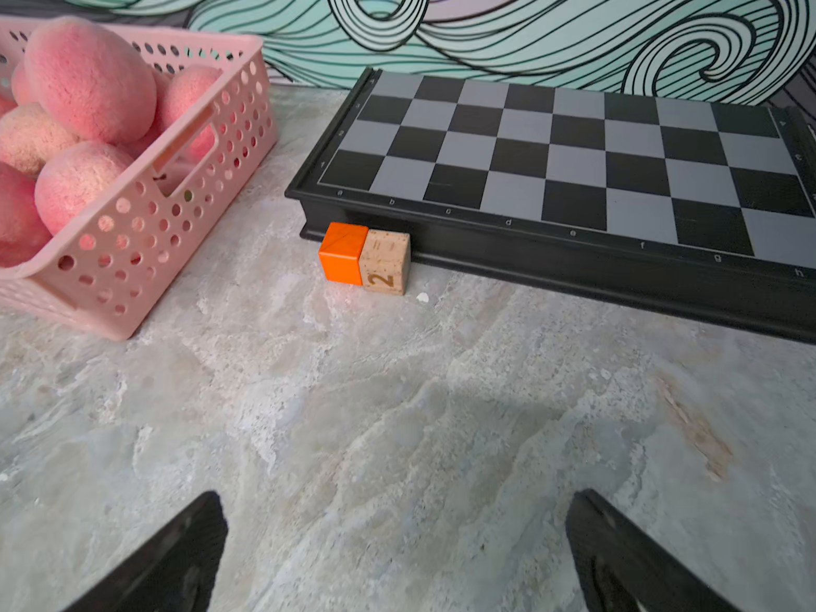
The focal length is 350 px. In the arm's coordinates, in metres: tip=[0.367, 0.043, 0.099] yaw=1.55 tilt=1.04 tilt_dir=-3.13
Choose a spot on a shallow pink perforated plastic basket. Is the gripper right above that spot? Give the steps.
Shallow pink perforated plastic basket: at (93, 283)
Where the gripper would land: (398, 532)
Offset right in the image ≈ -0.175 m
Offset up in the image ≈ 0.112 m
Image right, in the arm's axes = (cos(yaw), sin(yaw)) = (cos(1.55), sin(1.55)) = (0.021, 1.000)
Image up, in the arm's axes = (-sin(yaw), cos(yaw)) = (-1.000, 0.021)
Move = offset right · image right + offset up · image up = -0.175 · (0.021, 1.000) + 0.112 · (-1.000, 0.021) = (-0.116, -0.173) m
Goal = tip + move = (0.367, 0.043) + (-0.116, -0.173) = (0.251, -0.130) m
Length of the move = √((-0.116)² + (-0.173)²) = 0.208 m
Lined up (within 0.02 m)? 0.208 ≥ 0.02, so no
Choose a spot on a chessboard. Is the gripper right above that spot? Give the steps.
Chessboard: at (683, 183)
Where the gripper would land: (398, 532)
Offset right in the image ≈ 0.194 m
Offset up in the image ≈ 0.188 m
Image right, in the arm's axes = (cos(yaw), sin(yaw)) = (cos(1.55), sin(1.55)) = (0.021, 1.000)
Image up, in the arm's axes = (-sin(yaw), cos(yaw)) = (-1.000, 0.021)
Move = offset right · image right + offset up · image up = 0.194 · (0.021, 1.000) + 0.188 · (-1.000, 0.021) = (-0.184, 0.198) m
Goal = tip + move = (0.367, 0.043) + (-0.184, 0.198) = (0.183, 0.241) m
Length of the move = √((-0.184)² + 0.198²) = 0.270 m
Lined up (within 0.02 m)? 0.270 ≥ 0.02, so no
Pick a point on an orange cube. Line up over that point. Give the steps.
Orange cube: at (343, 242)
Where the gripper would land: (398, 532)
Offset right in the image ≈ -0.035 m
Offset up in the image ≈ 0.159 m
Image right, in the arm's axes = (cos(yaw), sin(yaw)) = (cos(1.55), sin(1.55)) = (0.021, 1.000)
Image up, in the arm's axes = (-sin(yaw), cos(yaw)) = (-1.000, 0.021)
Move = offset right · image right + offset up · image up = -0.035 · (0.021, 1.000) + 0.159 · (-1.000, 0.021) = (-0.160, -0.032) m
Goal = tip + move = (0.367, 0.043) + (-0.160, -0.032) = (0.207, 0.011) m
Length of the move = √((-0.160)² + (-0.032)²) = 0.163 m
Lined up already (within 0.02 m)? 0.163 ≥ 0.02, so no
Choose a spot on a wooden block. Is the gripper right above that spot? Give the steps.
Wooden block: at (385, 259)
Where the gripper would land: (398, 532)
Offset right in the image ≈ -0.006 m
Offset up in the image ≈ 0.142 m
Image right, in the arm's axes = (cos(yaw), sin(yaw)) = (cos(1.55), sin(1.55)) = (0.021, 1.000)
Image up, in the arm's axes = (-sin(yaw), cos(yaw)) = (-1.000, 0.021)
Move = offset right · image right + offset up · image up = -0.006 · (0.021, 1.000) + 0.142 · (-1.000, 0.021) = (-0.142, -0.003) m
Goal = tip + move = (0.367, 0.043) + (-0.142, -0.003) = (0.225, 0.040) m
Length of the move = √((-0.142)² + (-0.003)²) = 0.142 m
Lined up (within 0.02 m)? 0.142 ≥ 0.02, so no
